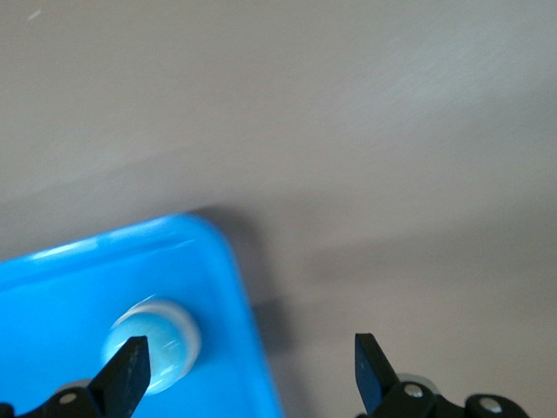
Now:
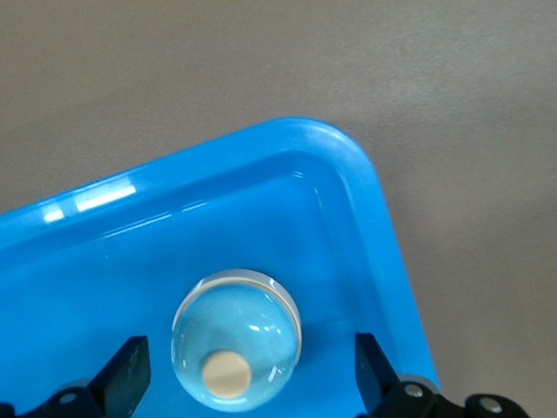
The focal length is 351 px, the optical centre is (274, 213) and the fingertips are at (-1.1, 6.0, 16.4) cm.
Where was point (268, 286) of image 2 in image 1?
[173, 313]
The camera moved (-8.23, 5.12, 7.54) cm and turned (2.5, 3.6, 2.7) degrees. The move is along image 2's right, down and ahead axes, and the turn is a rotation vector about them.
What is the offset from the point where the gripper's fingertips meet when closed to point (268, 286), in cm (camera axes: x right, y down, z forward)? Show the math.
Match in image 1: (173, 313)
Lens distortion: small
Corrected for the turn = (173, 313) rotated by (-2.5, -3.6, -2.7) degrees = (152, 337)
Shift in x = 152 - 268 = -116 px
Pixels from centre = 152 - 274 = -122 px
Depth = (focal length * move right - pixels from centre * move ahead) / shift = (351 * (-8.23) - (-122) * 7.54) / (-116) = (-2888.73 - (-919.88)) / (-116) = -1968.85 / (-116) = 17.0 cm
Right of the camera = (x - centre x) * depth / focal length = (268 - 274) * 17.0 / 351 = -0.3 cm
Down from the camera = (y - centre y) * depth / focal length = (286 - 213) * 17.0 / 351 = 3.5 cm
From the fingertips = (right, down, depth) - fingertips = (-0.3, 3.5, 17.0) - (-1.1, 6.0, 16.4) = (0.8, -2.5, 0.6) cm
Between the fingers? no
